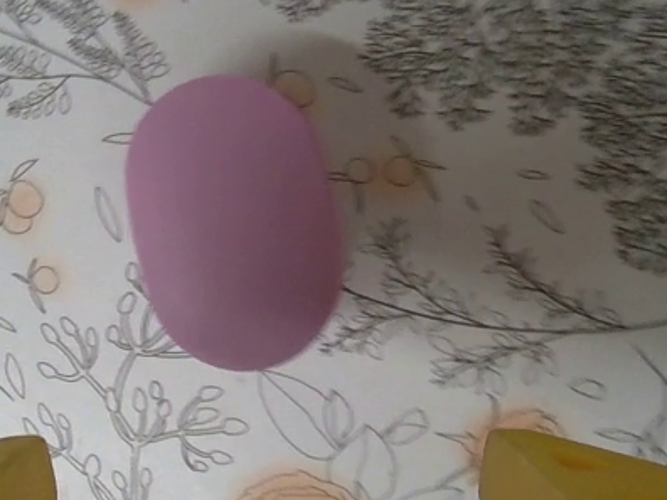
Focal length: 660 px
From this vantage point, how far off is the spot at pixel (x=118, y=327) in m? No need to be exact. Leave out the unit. 0.16
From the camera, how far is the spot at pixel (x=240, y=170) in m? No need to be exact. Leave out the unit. 0.12
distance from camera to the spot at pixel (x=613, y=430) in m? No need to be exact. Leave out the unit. 0.15
